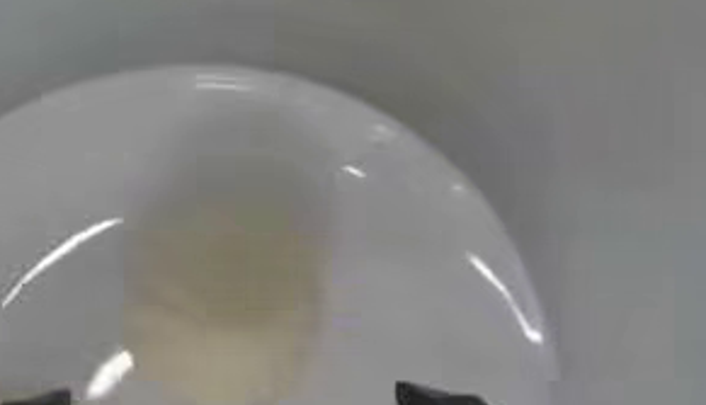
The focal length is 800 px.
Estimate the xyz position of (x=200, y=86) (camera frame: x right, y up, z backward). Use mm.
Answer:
(-58, 43, -295)

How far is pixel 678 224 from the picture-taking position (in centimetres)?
41.0

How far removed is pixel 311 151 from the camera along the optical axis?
31.8cm

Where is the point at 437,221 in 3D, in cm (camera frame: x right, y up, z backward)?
(3.3, -0.8, -34.0)

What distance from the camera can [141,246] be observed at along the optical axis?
302mm

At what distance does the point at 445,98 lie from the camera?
35.9cm

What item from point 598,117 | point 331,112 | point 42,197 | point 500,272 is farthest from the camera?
point 598,117

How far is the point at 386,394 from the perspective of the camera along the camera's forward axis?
34.7cm

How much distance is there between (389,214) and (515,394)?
9.8cm

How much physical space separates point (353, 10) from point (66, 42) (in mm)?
119

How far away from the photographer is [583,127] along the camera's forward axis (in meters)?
0.39

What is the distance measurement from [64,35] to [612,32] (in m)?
0.24

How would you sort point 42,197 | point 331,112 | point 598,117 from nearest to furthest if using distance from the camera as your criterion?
point 42,197 < point 331,112 < point 598,117

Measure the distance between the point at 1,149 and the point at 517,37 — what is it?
0.23 meters

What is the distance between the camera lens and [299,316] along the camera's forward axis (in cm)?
32.9

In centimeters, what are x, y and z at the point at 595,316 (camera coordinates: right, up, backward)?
(10.9, -5.3, -39.4)

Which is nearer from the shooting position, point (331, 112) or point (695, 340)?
point (331, 112)

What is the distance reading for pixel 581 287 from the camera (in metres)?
0.39

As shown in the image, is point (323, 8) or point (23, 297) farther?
point (323, 8)

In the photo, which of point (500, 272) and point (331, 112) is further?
point (500, 272)

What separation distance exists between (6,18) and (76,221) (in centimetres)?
8.2

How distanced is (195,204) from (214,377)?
7.1 cm

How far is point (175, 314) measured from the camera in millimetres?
310
